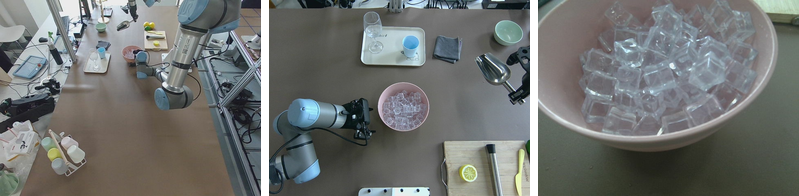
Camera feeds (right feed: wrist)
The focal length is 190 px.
Assess if the pink bowl near [709, 127] is at a larger distance from the camera than the point at [727, 155].
A. No B. Yes
-> A
Assess if the point at [650, 84] is at a larger distance from the camera than the point at [618, 8].
A. Yes B. No
-> B
Assess if the point at [545, 59] is at a larger distance from the camera than the point at [579, 99].
A. Yes B. No
-> B
Along the viewing direction, how far away is the point at [595, 101]?
A. 175 mm B. 96 mm
-> A
Give the depth of the point at [667, 105] relative to the camera.
A. 262 mm B. 178 mm
-> B
